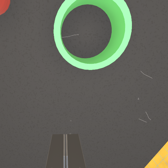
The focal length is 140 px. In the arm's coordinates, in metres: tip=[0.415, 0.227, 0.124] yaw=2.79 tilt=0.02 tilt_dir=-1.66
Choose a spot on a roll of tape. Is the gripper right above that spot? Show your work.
Roll of tape: at (117, 39)
Spot straight below the gripper: (65, 89)
Gap right in the image ≈ 0.070 m
Gap up in the image ≈ 0.082 m
Image right, in the arm's axes = (cos(yaw), sin(yaw)) = (cos(2.79), sin(2.79)) = (-0.939, 0.344)
Image up, in the arm's axes = (-sin(yaw), cos(yaw)) = (-0.344, -0.939)
Move = gap right · image right + gap up · image up = 0.070 · (-0.939, 0.344) + 0.082 · (-0.344, -0.939) = (-0.094, -0.053) m
Goal = tip + move = (0.415, 0.227) + (-0.094, -0.053) = (0.321, 0.174) m
Length of the move = √((-0.094)² + (-0.053)²) = 0.108 m
Lined up (within 0.02 m)? 0.108 ≥ 0.02, so no
